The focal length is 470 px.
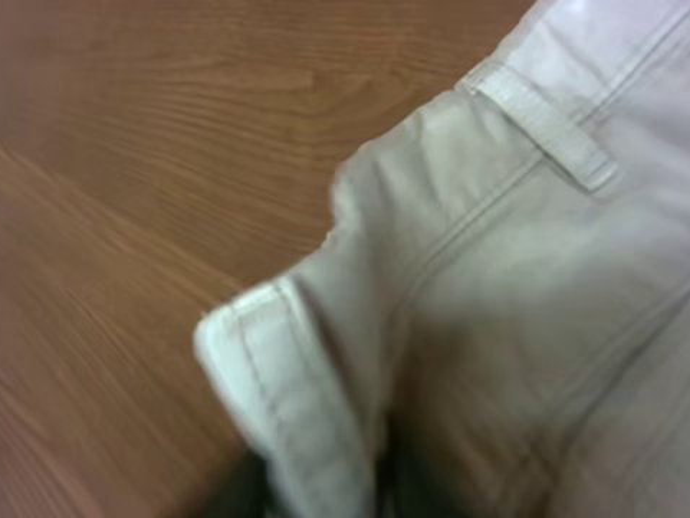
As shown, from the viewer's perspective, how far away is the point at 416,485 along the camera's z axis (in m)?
0.061

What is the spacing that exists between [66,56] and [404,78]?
391 millimetres

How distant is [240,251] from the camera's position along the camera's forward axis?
25.6cm

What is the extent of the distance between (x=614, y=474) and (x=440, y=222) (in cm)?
9.7

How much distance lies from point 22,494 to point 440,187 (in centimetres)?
35.3

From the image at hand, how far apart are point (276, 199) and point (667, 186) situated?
0.567 ft

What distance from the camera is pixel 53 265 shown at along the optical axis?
1.201ft

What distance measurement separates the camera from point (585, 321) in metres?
0.150

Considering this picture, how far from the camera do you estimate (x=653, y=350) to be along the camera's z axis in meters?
0.138

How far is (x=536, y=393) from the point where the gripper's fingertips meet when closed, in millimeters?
88

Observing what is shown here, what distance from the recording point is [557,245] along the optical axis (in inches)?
6.23

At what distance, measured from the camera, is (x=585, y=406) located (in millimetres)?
144

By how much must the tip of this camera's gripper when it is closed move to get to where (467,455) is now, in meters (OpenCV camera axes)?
(0.046, 0.034, 0.069)

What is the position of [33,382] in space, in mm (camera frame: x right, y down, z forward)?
(-235, 93, 343)

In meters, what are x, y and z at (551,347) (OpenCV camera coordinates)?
(0.067, 0.029, 0.154)

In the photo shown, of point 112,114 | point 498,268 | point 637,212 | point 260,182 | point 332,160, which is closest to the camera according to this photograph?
point 637,212

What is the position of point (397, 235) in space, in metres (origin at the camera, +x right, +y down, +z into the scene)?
(0.021, -0.009, 0.187)

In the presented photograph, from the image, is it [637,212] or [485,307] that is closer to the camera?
[637,212]

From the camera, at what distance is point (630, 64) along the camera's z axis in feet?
0.516

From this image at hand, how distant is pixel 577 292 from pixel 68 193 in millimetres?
388

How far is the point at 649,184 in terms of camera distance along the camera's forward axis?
0.476 feet

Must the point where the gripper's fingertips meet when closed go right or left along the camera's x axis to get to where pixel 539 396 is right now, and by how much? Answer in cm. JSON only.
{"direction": "right", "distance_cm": 6.6}

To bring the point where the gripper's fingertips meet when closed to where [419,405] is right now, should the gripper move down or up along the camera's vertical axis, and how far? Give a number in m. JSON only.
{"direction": "down", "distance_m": 0.021}

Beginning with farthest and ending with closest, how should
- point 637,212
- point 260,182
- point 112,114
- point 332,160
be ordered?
point 112,114
point 260,182
point 332,160
point 637,212

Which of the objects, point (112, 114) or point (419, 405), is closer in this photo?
point (419, 405)

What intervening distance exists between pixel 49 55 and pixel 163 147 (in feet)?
0.896

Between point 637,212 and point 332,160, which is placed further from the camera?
point 332,160
